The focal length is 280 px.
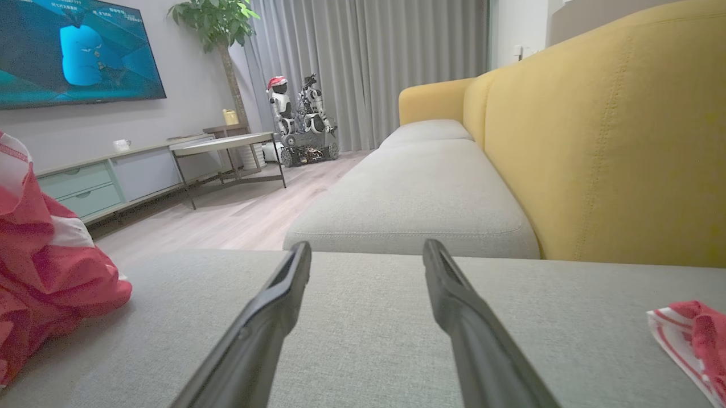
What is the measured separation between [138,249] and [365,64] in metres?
3.07

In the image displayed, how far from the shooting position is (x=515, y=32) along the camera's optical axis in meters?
2.03

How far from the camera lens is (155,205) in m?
2.50

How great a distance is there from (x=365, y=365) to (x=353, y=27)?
3.90 m

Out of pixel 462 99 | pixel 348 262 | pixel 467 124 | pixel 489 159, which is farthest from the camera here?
pixel 462 99

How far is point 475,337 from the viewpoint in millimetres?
68

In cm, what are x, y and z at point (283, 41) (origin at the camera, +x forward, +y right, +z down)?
(369.6, -100.7, -204.8)

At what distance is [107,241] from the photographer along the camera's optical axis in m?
1.74

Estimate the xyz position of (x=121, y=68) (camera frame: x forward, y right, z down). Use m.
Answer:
(2.218, -1.894, -1.066)

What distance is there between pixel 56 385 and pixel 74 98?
2515 mm

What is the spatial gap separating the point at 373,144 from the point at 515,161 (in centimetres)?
312.9

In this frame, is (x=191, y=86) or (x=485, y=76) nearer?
(x=485, y=76)

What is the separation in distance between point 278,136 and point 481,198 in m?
3.45

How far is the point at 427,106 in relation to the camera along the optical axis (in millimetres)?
2717

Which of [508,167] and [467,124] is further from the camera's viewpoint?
[467,124]

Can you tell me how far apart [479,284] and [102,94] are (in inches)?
112.22

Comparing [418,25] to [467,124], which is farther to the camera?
[418,25]

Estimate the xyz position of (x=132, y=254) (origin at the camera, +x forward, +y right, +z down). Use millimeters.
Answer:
(1495, -1261, 276)

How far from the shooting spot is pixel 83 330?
0.33 metres

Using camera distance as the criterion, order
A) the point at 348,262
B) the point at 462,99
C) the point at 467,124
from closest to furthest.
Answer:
the point at 348,262, the point at 467,124, the point at 462,99

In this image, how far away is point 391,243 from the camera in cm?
57.7

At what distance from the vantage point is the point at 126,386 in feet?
0.78

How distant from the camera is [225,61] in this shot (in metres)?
3.22
